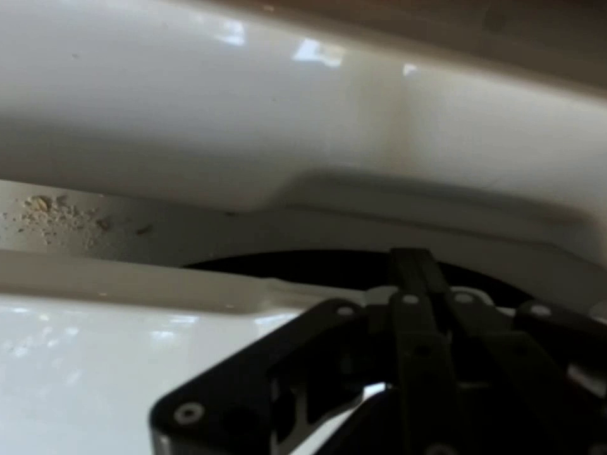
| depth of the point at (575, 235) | 8.2 in |
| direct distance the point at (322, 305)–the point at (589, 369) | 2.6 in |
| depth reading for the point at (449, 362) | 3.6 in |
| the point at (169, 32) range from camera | 5.6 in |
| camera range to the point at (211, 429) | 3.3 in |
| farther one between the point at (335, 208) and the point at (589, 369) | the point at (335, 208) |
